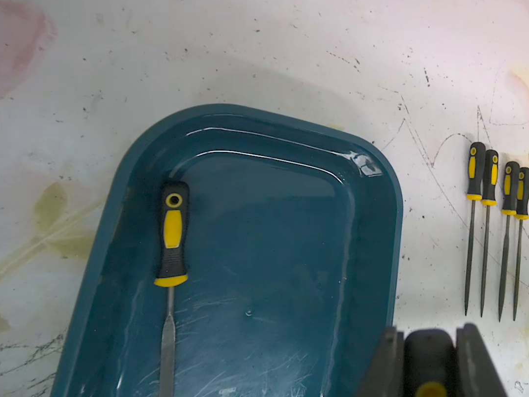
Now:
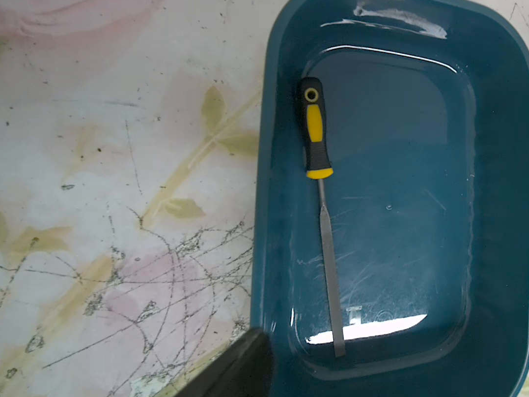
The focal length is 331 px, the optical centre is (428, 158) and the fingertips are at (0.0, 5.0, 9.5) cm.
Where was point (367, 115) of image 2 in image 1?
[241, 217]
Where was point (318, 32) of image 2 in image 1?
[199, 136]
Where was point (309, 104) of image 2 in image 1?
[169, 209]
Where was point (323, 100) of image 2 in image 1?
[188, 205]
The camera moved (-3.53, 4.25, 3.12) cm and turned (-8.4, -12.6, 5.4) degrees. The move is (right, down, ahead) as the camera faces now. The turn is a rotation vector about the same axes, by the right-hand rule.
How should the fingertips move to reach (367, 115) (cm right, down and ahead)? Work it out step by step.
Same point in image 1: (241, 217)
Lens distortion: small, but non-square pixels can throw off triangulation
Depth by eye ≈ 24.2 cm
Right of the camera ≈ -4.5 cm
Down from the camera ≈ -2.9 cm
From the fingertips = (right, down, depth) − fingertips = (-4.5, -2.9, 24.2) − (0.0, 5.0, 9.5) = (-4.5, -7.9, 14.7) cm
Between the fingers? no
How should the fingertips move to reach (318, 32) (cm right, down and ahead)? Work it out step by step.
Same point in image 1: (199, 136)
Lens distortion: small, but non-square pixels can throw off triangulation
Depth by eye ≈ 21.4 cm
Right of the camera ≈ -7.1 cm
Down from the camera ≈ -7.6 cm
From the fingertips = (right, down, depth) − fingertips = (-7.1, -7.6, 21.4) − (0.0, 5.0, 9.5) = (-7.1, -12.6, 11.9) cm
Between the fingers? no
